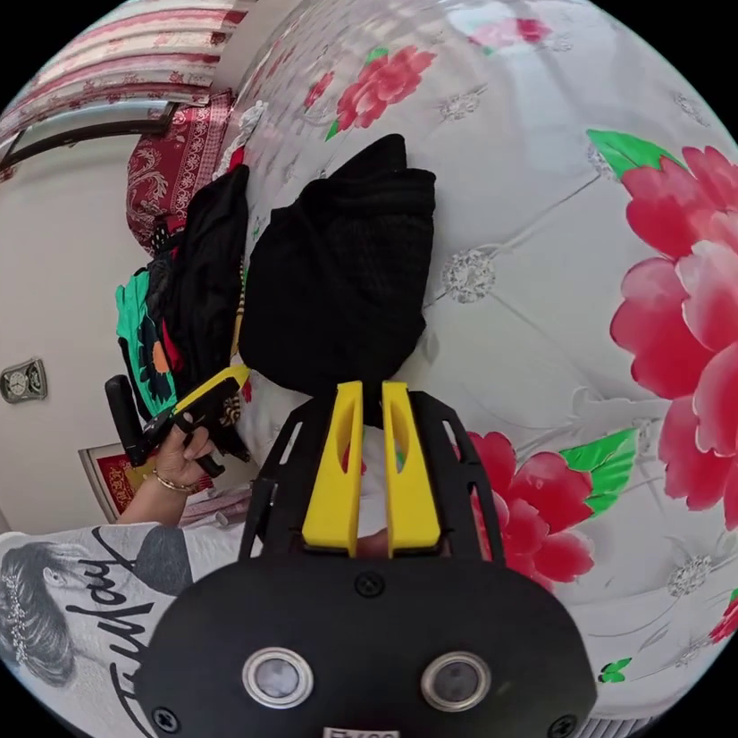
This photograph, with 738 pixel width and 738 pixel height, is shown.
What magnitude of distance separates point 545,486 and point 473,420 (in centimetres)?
7.2

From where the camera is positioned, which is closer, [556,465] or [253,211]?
[556,465]

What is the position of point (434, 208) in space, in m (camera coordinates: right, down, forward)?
(0.054, -0.132, 0.180)

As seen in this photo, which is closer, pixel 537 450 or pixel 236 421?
pixel 537 450

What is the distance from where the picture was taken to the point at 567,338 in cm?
12.5

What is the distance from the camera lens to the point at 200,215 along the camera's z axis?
608 mm

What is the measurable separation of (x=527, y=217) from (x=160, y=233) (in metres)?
2.405

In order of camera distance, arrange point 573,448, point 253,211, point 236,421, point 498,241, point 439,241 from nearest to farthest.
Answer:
1. point 573,448
2. point 498,241
3. point 439,241
4. point 253,211
5. point 236,421

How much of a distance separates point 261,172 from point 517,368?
0.727 metres

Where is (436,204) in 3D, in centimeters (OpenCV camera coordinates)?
(5.8, -14.0, 18.4)

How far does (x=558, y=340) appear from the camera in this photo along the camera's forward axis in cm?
13.0

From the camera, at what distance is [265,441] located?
50.9 centimetres

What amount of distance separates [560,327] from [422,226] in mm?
128

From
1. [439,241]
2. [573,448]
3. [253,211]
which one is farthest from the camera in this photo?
[253,211]

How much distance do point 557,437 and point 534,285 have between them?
3.85 inches

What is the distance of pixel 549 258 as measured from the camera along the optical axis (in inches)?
5.06

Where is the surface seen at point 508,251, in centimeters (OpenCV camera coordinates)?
(9.6, -8.2, 14.8)

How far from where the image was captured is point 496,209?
149mm

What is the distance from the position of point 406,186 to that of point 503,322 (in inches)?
5.43

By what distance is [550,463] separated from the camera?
0.435ft

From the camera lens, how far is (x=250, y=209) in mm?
552

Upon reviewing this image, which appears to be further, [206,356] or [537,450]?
[206,356]

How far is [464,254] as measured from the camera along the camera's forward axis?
17.2 cm
